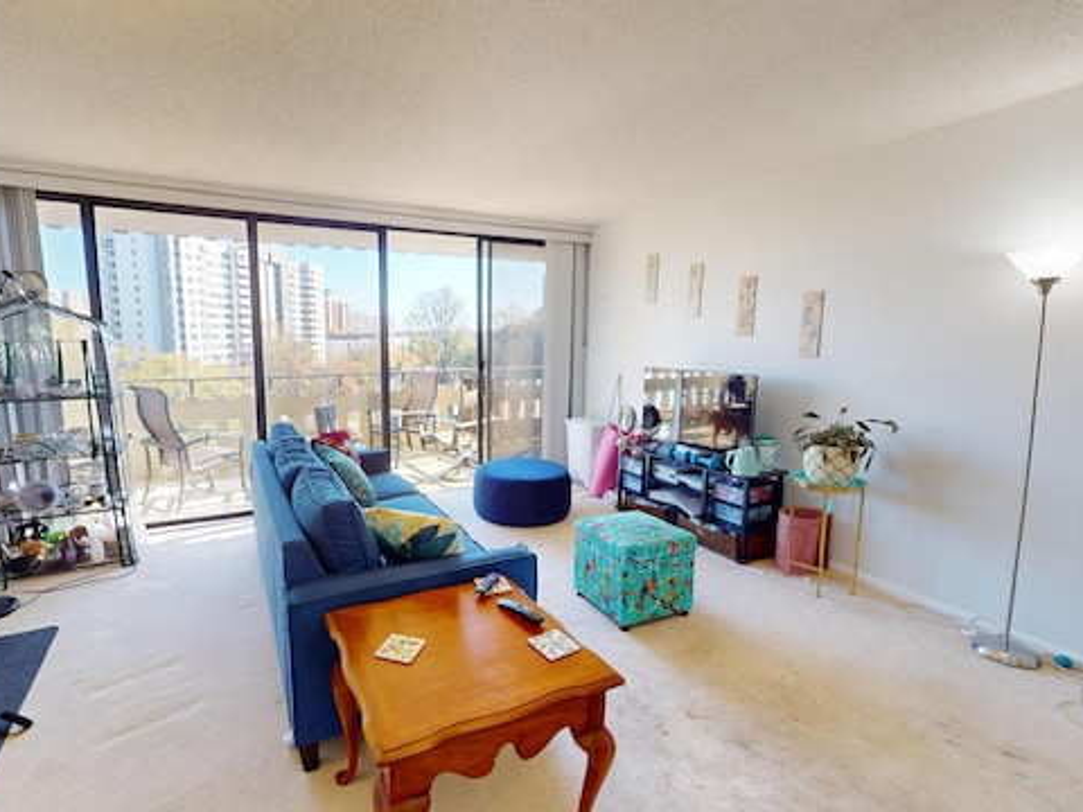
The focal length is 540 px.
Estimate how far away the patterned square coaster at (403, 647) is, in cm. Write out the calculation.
Endpoints: (380, 643), (420, 653)
Actual size ≈ 11.4 cm
Apparent size = √((420 - 380)² + (653 - 643)²) = 41 px
Distance = focal length · actual size / apparent size = 540 · 11.4 / 41 = 150.1 cm
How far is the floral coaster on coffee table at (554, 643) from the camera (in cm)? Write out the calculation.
Endpoints: (529, 645), (580, 645)
Actual size ≈ 14.1 cm
Apparent size = 580 - 529 = 51 px
Distance = focal length · actual size / apparent size = 540 · 14.1 / 51 = 149.3 cm
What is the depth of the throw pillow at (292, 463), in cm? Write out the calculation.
Endpoints: (276, 473), (310, 445)
Actual size ≈ 21.2 cm
Apparent size = √((310 - 276)² + (473 - 445)²) = 44 px
Distance = focal length · actual size / apparent size = 540 · 21.2 / 44 = 260.2 cm
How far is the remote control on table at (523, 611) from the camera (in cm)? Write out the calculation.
Endpoints: (498, 599), (544, 621)
Actual size ≈ 15.4 cm
Apparent size = √((544 - 498)² + (621 - 599)²) = 51 px
Distance = focal length · actual size / apparent size = 540 · 15.4 / 51 = 163.1 cm
